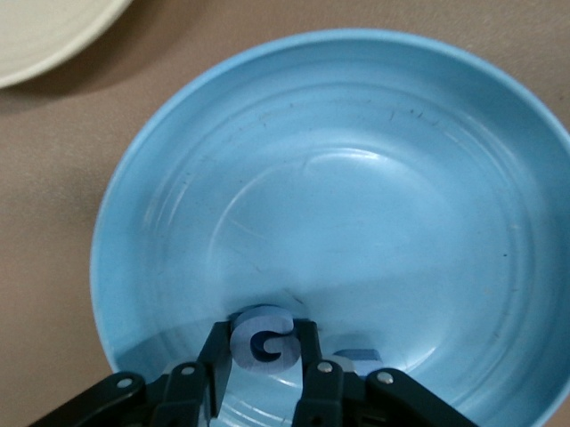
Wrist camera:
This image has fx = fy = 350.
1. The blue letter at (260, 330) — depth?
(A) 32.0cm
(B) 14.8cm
B
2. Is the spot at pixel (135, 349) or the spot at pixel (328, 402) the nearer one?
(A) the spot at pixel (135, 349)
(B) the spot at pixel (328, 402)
B
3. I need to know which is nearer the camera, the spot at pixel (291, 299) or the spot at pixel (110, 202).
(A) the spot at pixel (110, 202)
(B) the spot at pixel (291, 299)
A
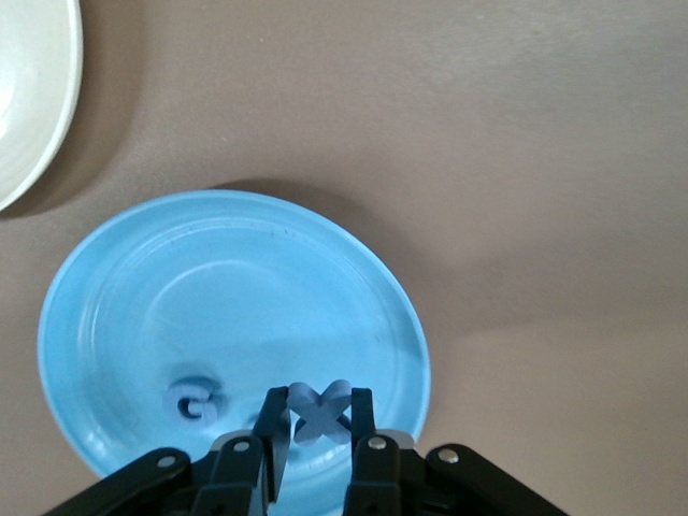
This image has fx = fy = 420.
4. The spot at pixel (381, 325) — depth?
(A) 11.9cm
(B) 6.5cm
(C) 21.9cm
C
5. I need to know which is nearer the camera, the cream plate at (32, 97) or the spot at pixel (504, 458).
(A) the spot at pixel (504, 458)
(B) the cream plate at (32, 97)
B
